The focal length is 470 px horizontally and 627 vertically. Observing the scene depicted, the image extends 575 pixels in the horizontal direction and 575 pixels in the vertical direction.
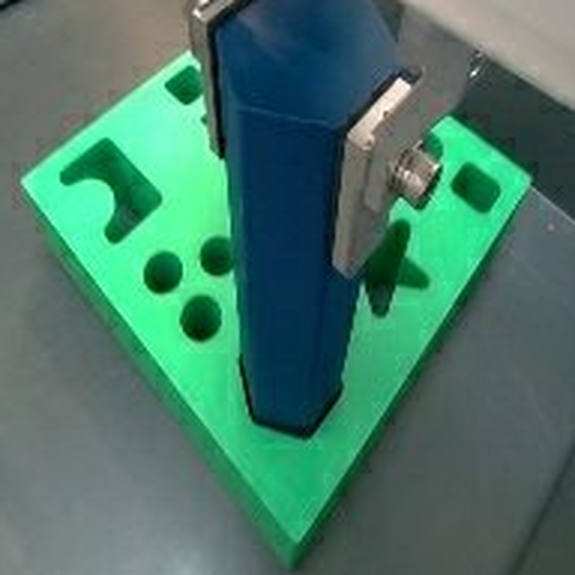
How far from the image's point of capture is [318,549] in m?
0.242

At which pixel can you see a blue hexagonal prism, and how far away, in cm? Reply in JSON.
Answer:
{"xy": [297, 34], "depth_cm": 13.3}

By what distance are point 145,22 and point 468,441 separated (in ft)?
1.228

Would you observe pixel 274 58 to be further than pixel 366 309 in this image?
No

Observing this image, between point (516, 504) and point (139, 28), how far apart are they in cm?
40.5

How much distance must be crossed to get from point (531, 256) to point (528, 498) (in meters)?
0.133

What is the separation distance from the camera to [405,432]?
27.3 cm

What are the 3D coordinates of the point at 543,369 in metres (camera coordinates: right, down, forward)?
(0.159, 0.038, 0.297)

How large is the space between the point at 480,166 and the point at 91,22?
1.142ft

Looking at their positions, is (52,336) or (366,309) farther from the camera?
(52,336)

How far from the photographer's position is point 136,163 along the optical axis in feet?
0.928

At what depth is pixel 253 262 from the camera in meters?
0.146

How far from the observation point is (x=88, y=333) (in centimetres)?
28.4

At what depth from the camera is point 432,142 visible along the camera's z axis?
1.026 ft

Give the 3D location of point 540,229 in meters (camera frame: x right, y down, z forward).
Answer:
(0.184, -0.032, 0.346)

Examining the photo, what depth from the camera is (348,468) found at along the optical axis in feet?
0.710

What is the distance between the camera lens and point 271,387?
187mm
